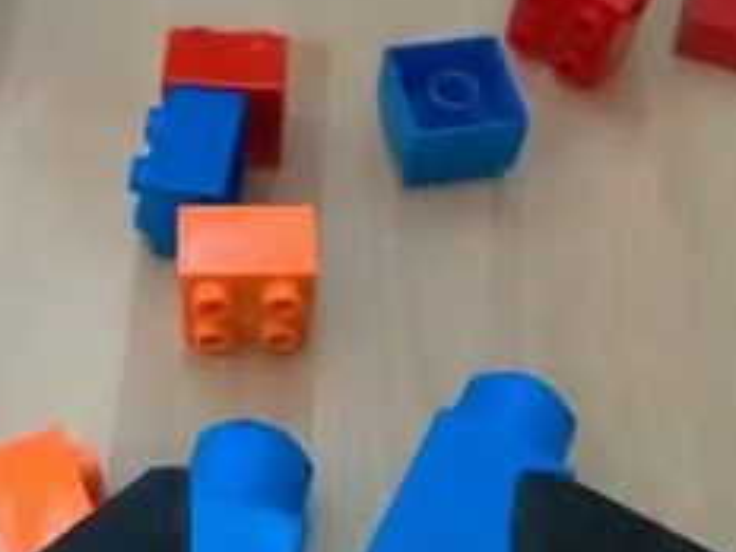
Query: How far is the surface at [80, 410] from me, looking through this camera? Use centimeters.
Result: Somewhere near 24 centimeters.
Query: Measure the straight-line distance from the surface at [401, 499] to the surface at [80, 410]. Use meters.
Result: I'd say 0.08 meters.
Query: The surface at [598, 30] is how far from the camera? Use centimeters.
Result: Maybe 30 centimeters.
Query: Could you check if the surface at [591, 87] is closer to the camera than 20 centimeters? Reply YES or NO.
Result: NO
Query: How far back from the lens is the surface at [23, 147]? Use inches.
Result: Estimated at 11 inches.
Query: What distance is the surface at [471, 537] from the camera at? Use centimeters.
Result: 20 centimeters, roughly.
